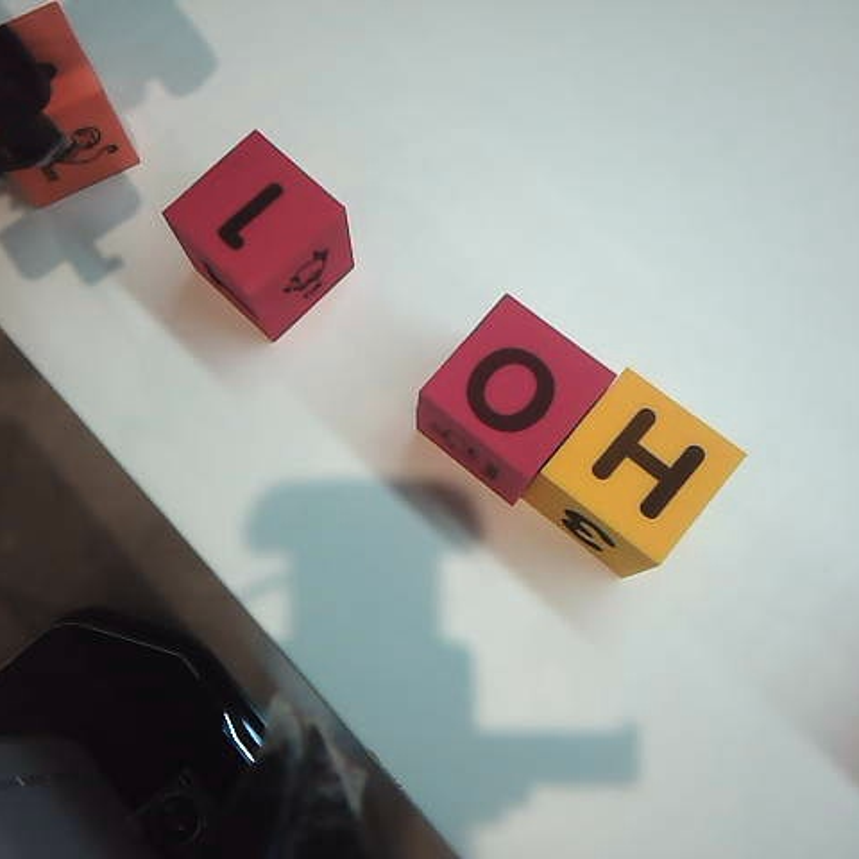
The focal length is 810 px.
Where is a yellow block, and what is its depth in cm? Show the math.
Location: (641, 466)
Edges: (580, 542), (685, 410)
Apparent span = √((685 - 580)² + (542 - 410)²) = 169 px
True span ≈ 6.3 cm
Depth = focal length × true span / apparent span = 810 × 6.3 / 169 = 30.2 cm
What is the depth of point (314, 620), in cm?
31.7
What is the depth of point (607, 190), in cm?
36.4
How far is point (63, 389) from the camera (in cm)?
34.8
